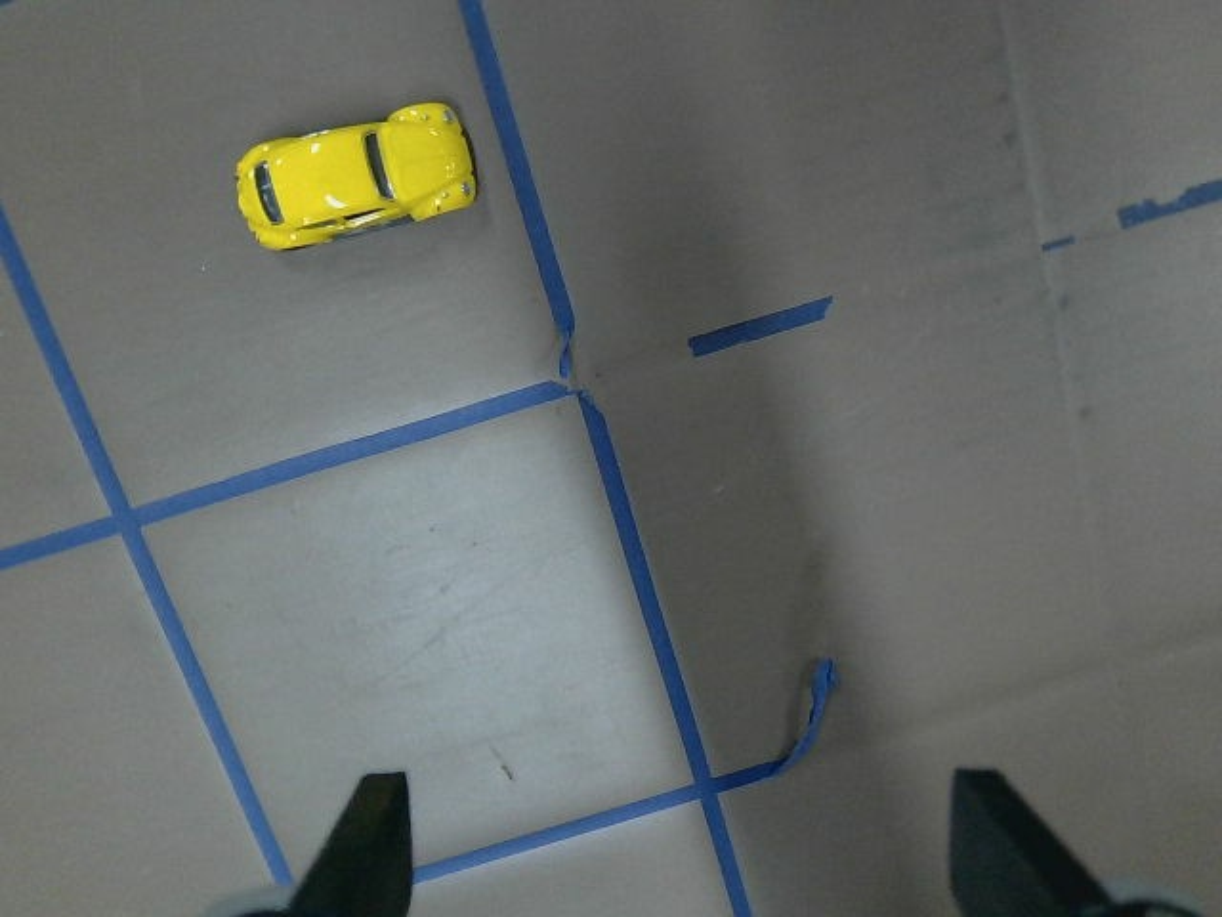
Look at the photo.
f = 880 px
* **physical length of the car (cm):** 10.6
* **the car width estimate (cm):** 4.3
